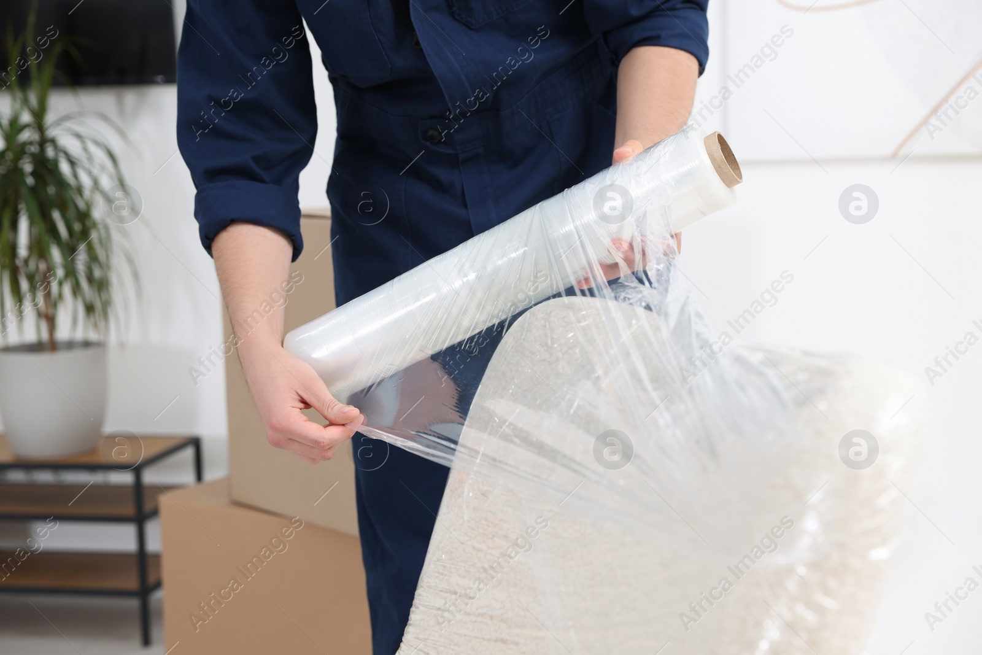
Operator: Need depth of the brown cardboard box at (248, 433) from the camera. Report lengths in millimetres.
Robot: Roughly 1898 millimetres from the viewpoint.
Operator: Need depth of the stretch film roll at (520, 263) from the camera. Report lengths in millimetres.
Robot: Roughly 1059 millimetres from the viewpoint.
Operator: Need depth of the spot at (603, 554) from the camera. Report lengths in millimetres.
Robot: Roughly 909 millimetres from the viewpoint.
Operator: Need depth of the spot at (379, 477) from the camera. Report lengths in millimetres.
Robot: Roughly 1335 millimetres from the viewpoint.
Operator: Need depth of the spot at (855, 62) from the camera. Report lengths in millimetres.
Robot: Roughly 1985 millimetres from the viewpoint.
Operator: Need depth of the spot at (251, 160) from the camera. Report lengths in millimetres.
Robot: Roughly 1266 millimetres from the viewpoint.
